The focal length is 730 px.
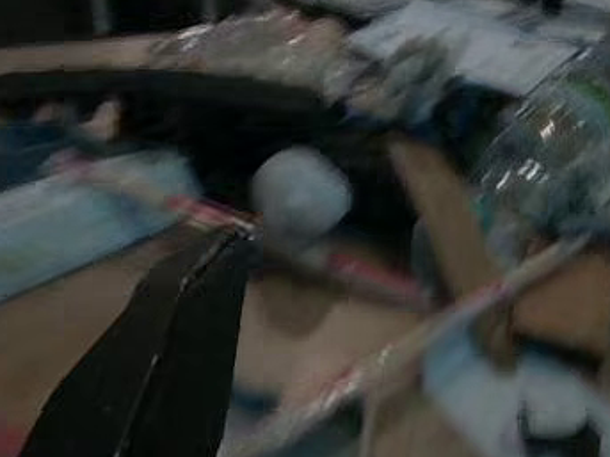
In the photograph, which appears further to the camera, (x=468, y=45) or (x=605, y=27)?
(x=605, y=27)

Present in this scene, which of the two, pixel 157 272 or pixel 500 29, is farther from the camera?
pixel 500 29

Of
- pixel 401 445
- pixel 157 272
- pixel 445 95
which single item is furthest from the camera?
pixel 445 95

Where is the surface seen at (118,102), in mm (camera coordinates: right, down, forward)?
(-91, -63, 370)

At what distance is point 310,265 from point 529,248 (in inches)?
3.82

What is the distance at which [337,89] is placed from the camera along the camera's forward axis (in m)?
0.379

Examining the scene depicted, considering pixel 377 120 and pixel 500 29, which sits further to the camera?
pixel 500 29

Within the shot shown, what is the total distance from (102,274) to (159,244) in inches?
1.15

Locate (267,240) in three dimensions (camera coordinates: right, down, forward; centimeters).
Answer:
(-1.5, 0.5, 31.7)

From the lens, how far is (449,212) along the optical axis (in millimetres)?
321

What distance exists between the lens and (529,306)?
0.939ft

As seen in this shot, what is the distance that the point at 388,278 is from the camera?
1.004 ft

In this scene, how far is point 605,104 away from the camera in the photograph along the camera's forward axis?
386mm

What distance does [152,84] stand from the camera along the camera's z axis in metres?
0.357

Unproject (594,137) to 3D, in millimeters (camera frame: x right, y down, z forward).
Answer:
(155, -48, 370)

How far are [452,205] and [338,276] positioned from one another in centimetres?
6.1

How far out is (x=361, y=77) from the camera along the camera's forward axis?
1.274 feet

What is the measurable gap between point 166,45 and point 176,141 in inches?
6.87

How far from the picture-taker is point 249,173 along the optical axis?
35.9cm

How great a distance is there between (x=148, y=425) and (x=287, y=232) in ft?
0.781

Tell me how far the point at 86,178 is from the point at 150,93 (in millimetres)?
51

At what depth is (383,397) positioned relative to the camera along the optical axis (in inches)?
10.15

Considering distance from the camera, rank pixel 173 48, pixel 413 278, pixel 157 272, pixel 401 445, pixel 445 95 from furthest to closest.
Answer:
pixel 173 48
pixel 445 95
pixel 413 278
pixel 401 445
pixel 157 272
